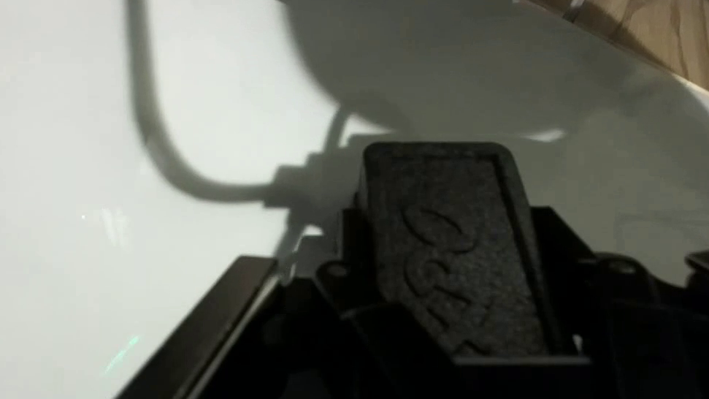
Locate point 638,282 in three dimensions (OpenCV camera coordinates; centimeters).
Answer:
(6.4, 1.9, 12.1)

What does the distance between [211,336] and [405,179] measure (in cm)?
7.9

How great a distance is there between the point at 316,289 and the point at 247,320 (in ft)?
0.07

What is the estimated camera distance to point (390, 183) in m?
0.16

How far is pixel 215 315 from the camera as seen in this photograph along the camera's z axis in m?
0.10

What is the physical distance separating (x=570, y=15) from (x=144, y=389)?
46.9cm

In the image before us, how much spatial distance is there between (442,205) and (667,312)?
6.3cm

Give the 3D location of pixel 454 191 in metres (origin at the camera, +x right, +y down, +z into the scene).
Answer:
(0.029, -0.002, 0.156)

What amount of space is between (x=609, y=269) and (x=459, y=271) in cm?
3.5

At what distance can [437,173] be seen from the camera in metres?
0.16

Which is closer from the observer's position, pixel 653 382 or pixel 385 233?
pixel 653 382

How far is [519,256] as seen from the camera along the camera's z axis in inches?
5.61

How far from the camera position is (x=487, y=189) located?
157mm

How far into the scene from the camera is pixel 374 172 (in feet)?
0.52

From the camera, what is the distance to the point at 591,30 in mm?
448

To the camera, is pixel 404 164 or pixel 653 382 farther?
pixel 404 164

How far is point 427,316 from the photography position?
5.08 inches

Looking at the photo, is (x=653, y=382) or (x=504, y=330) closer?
(x=653, y=382)

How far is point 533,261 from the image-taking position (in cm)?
13.8

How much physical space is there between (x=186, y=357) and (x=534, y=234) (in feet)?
0.34

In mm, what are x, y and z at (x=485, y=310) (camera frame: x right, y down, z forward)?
(32, 27, 131)
